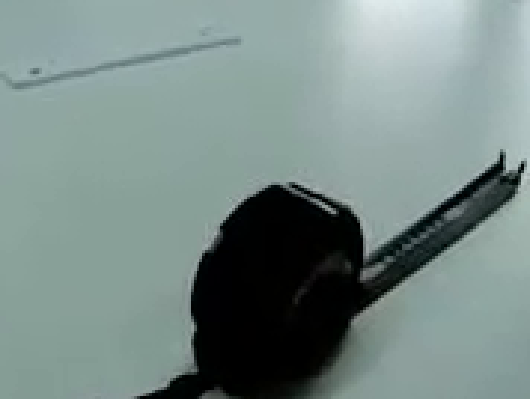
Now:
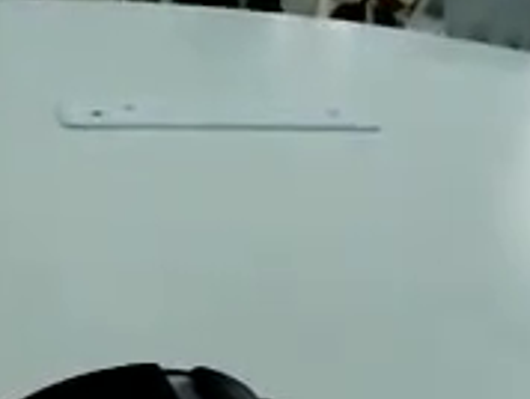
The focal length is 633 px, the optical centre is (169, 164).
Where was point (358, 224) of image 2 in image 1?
[263, 110]
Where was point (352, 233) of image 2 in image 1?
[262, 117]
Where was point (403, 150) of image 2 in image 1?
[266, 50]
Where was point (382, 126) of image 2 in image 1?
[242, 35]
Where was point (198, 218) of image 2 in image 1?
[158, 129]
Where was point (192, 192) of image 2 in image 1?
[141, 112]
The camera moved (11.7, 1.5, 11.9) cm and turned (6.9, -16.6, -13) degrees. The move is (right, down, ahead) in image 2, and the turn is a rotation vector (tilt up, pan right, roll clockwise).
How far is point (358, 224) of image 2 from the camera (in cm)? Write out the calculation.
In image 1: (263, 110)
Lens distortion: too large to triangulate
Estimated depth ≈ 38.3 cm
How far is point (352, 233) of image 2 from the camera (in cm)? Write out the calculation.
In image 1: (262, 117)
Lens distortion: too large to triangulate
Estimated depth ≈ 37.2 cm
